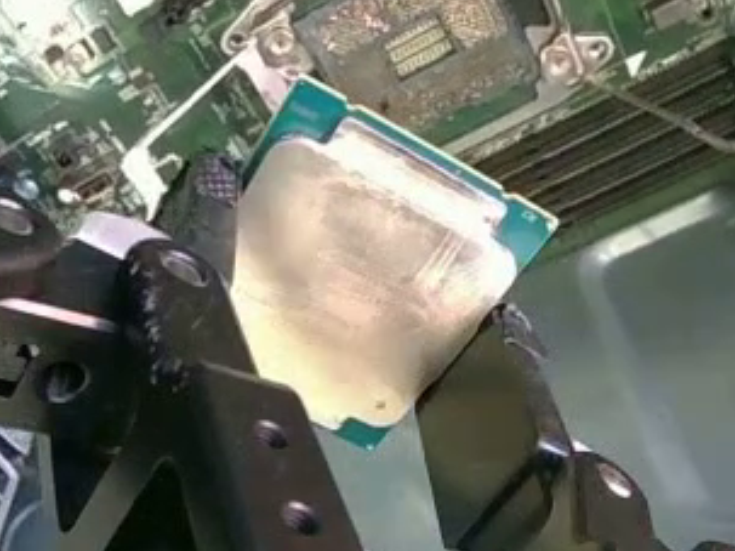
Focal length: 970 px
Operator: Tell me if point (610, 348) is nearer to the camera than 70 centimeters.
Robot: yes
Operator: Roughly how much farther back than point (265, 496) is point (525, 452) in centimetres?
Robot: 5.0 centimeters
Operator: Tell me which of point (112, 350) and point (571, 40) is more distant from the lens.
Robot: point (571, 40)
